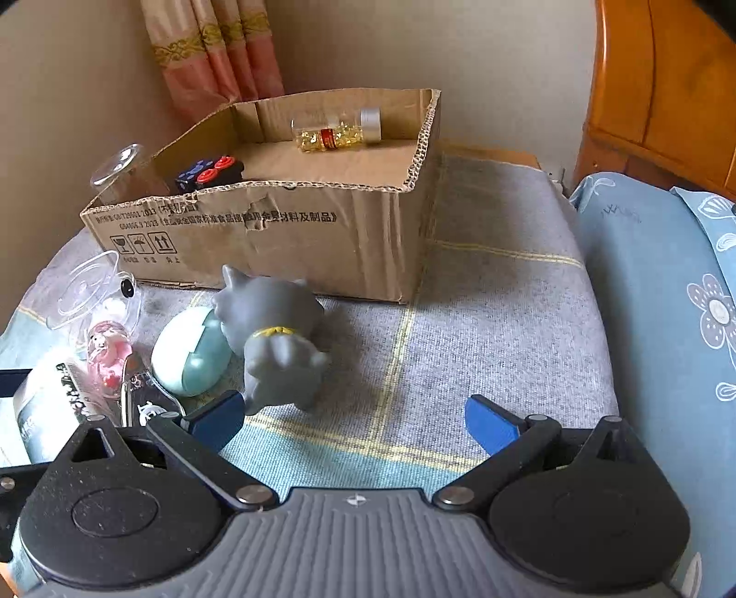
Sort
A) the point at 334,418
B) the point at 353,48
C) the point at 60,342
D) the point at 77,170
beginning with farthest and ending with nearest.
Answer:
the point at 353,48 → the point at 77,170 → the point at 60,342 → the point at 334,418

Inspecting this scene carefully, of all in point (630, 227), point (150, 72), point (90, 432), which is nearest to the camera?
point (90, 432)

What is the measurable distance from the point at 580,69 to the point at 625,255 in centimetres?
51.9

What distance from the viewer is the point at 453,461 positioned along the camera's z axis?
14.3 centimetres

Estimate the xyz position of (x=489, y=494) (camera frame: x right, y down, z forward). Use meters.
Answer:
(0.025, 0.033, 0.055)

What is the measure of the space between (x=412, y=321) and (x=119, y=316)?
222 mm

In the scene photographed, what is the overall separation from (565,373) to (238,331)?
173mm

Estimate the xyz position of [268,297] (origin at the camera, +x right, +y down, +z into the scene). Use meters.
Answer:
(-0.042, -0.009, 0.164)

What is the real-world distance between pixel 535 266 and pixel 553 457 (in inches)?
6.83

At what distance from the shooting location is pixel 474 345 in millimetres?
182

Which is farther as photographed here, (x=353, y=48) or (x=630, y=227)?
(x=353, y=48)

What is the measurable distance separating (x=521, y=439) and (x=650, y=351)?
337 millimetres

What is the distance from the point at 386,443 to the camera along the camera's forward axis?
0.152m

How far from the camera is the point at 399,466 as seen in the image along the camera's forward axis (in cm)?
14.4

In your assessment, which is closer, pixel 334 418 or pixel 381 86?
pixel 334 418

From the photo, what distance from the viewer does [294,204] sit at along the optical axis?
0.159 m

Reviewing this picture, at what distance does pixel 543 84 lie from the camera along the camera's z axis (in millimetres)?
578

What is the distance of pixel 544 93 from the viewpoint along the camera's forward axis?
1.942 feet

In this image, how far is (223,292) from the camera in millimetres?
171

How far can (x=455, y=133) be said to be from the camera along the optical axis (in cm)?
76.5

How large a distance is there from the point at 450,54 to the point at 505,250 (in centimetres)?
69.0

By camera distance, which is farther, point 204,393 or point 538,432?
point 204,393

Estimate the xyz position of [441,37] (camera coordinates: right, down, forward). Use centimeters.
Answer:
(19.8, -64.6, 58.4)
